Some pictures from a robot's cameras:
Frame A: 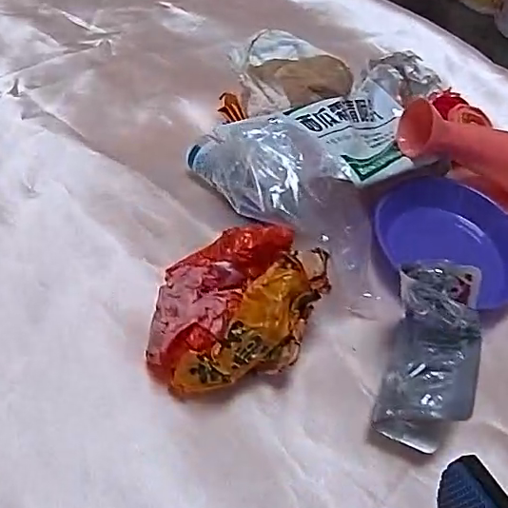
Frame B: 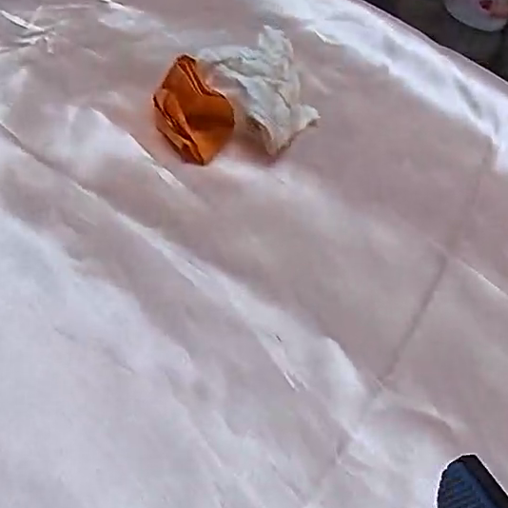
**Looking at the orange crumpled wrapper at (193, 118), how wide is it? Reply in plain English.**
In reality, the orange crumpled wrapper at (193, 118) is 48 millimeters wide.

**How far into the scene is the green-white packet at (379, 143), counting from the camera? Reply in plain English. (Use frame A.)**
Looking through the camera, the green-white packet at (379, 143) is about 258 millimeters away.

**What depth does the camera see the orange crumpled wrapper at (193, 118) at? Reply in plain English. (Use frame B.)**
The estimated depth of the orange crumpled wrapper at (193, 118) from the camera is 277 millimeters.

